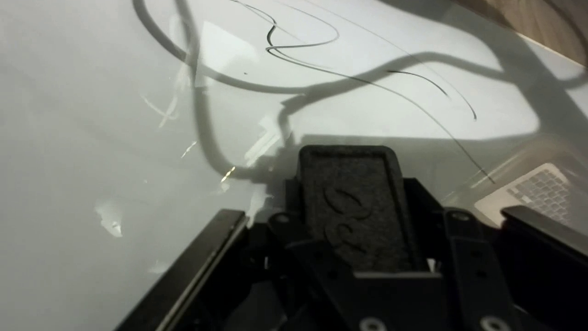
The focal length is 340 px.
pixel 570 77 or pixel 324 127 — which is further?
pixel 570 77

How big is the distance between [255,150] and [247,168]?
1.6cm

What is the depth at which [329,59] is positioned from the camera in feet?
0.99

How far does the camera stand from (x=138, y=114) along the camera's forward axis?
0.20 m

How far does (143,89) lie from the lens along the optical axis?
0.684 feet

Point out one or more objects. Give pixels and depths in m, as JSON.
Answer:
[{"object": "dark grey rectangular block", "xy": [353, 184], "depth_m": 0.151}]

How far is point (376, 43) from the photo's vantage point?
0.35 m

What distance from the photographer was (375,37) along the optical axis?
36.2 centimetres

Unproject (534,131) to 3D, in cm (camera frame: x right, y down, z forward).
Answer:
(24.3, -3.5, 34.0)

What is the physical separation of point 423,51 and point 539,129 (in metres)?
0.14

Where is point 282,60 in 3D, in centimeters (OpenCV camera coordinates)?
(-0.9, -8.6, 27.6)

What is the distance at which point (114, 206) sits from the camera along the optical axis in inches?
6.22

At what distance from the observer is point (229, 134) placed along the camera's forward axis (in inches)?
8.16

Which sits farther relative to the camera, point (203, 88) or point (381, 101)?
point (381, 101)

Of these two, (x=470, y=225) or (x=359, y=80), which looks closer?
(x=470, y=225)

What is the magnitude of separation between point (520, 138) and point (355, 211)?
26.5 cm

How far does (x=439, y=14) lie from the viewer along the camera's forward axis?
0.48m

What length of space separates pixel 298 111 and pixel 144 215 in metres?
0.13
